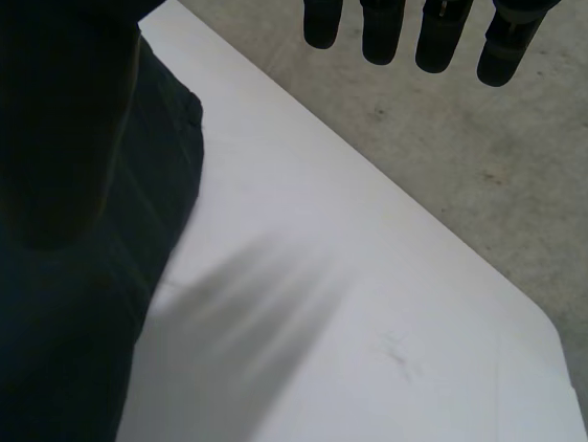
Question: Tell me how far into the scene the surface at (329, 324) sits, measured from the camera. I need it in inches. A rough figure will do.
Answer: 14

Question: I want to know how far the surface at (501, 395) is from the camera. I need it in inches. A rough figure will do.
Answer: 16

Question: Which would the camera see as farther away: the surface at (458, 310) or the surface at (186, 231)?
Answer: surface at (458, 310)

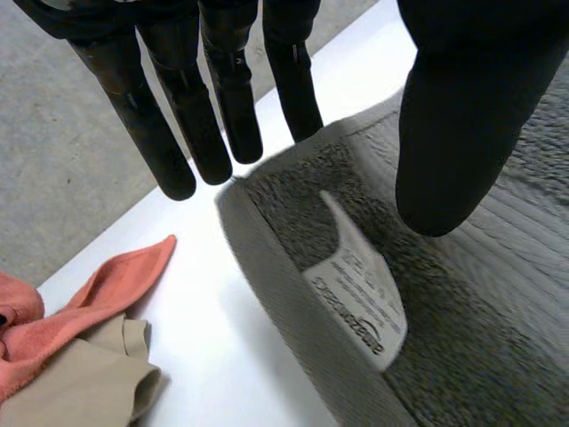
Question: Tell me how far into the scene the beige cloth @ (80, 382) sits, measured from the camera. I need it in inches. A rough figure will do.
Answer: 9

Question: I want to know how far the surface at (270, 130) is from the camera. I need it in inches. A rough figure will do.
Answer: 20

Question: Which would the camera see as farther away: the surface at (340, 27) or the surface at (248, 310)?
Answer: surface at (340, 27)

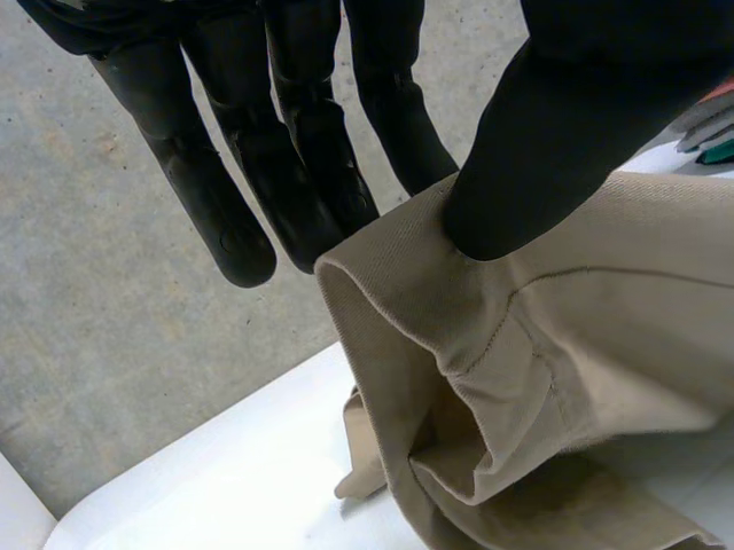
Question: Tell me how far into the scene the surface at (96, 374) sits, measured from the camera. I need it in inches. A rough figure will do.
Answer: 25

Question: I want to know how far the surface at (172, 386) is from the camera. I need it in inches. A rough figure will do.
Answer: 26

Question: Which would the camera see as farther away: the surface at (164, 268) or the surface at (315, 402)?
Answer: surface at (164, 268)

